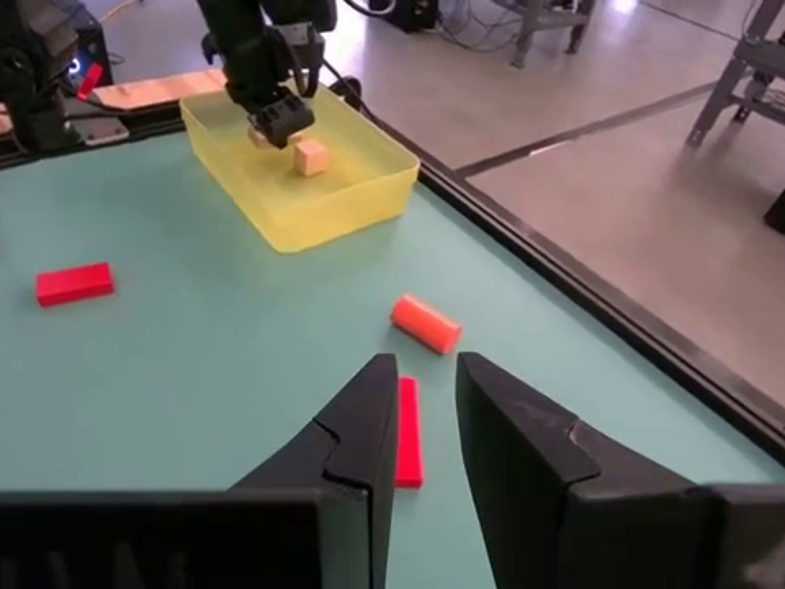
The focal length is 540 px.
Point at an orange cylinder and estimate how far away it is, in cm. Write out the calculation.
Position in the image: (417, 319)
Edge pixels: (394, 305), (455, 343)
Size in pixels = √((455 − 394)² + (343 − 305)²) = 72 px
Physical size ≈ 6.6 cm
Distance = focal length × physical size / size in pixels = 540 × 6.6 / 72 = 49.5 cm
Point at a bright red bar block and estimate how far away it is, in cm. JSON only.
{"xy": [80, 283], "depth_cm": 47.6}
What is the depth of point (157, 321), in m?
0.474
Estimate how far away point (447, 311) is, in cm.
52.6
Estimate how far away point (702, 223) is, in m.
2.370
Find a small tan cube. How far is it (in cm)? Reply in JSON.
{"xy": [309, 149], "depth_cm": 65.0}
